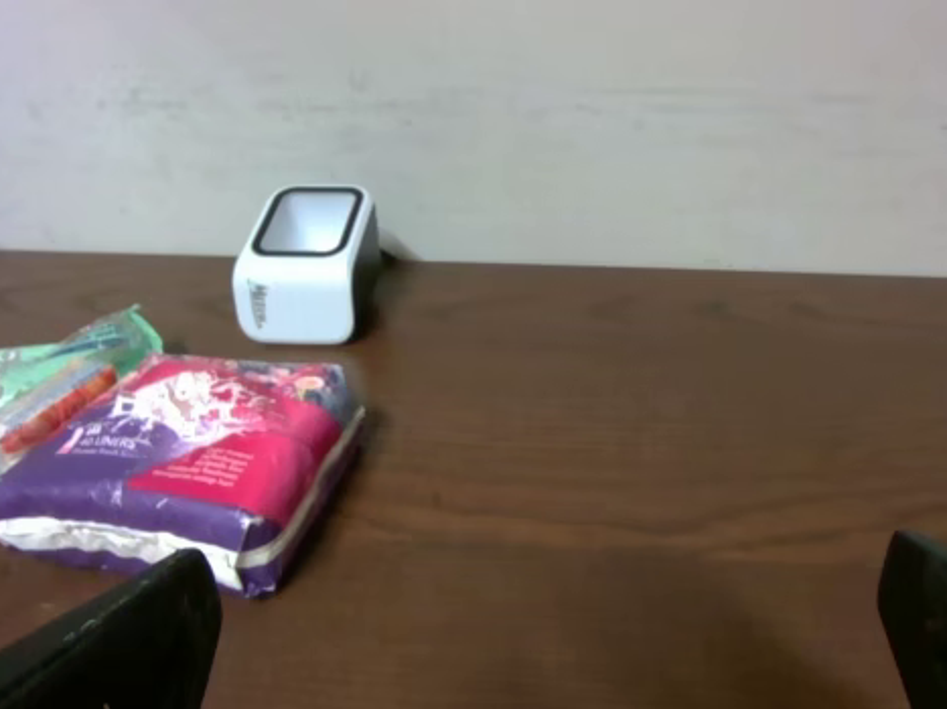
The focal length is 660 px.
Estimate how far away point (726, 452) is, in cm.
37.9
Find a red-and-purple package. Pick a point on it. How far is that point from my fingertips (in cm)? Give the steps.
Where the fingertips would meet: at (534, 603), depth ~ 9.5 cm
Red-and-purple package: at (197, 462), depth ~ 28.8 cm
Ahead = object depth - fingertip depth = 28.8 - 9.5 = 19.3 cm
Right of the fingertips ~ -14.9 cm
Down from the fingertips ~ 1.0 cm
Total distance = sqrt(ahead**2 + right**2 + down**2) = sqrt(19.3**2 + (-14.9)**2 + 1.0**2) = 24.4 cm
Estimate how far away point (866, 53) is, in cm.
50.0
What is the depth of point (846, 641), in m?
0.273
